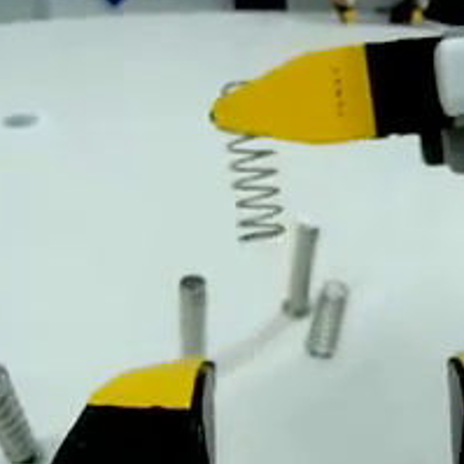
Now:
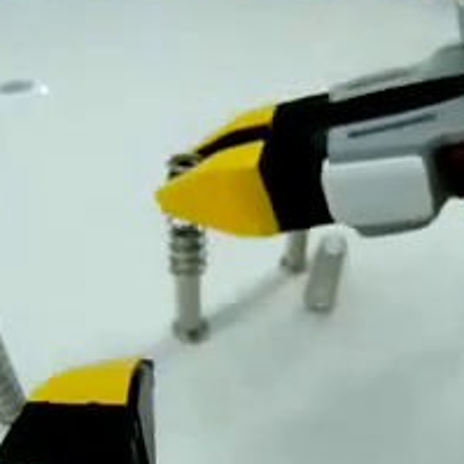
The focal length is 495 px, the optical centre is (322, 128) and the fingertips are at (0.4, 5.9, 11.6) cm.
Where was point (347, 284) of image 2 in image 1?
[348, 330]
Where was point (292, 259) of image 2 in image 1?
[295, 304]
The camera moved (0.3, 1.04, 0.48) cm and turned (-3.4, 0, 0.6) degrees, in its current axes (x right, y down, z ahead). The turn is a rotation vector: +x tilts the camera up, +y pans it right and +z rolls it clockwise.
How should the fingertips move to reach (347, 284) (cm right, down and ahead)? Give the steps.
In image 1: (348, 330)
Lens distortion: too large to triangulate
Depth by eye ~ 26.0 cm
Right of the camera ~ 1.4 cm
Down from the camera ~ 8.4 cm
From the fingertips = (right, down, depth) - fingertips = (1.4, 8.4, 26.0) - (0.4, 5.9, 11.6) = (1.0, 2.5, 14.4) cm
Is that point where the fingertips would close? no
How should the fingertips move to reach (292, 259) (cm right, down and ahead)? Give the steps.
In image 1: (295, 304)
Lens distortion: too large to triangulate
Depth by eye ~ 26.3 cm
Right of the camera = (x - centre x) * depth / focal length = (292 - 322) * 26.3 / 495 = -1.6 cm
Down from the camera = (y - centre y) * depth / focal length = (259 - 128) * 26.3 / 495 = 7.0 cm
From the fingertips = (right, down, depth) - fingertips = (-1.6, 7.0, 26.3) - (0.4, 5.9, 11.6) = (-2.0, 1.1, 14.7) cm
Is that point where the fingertips would close? no
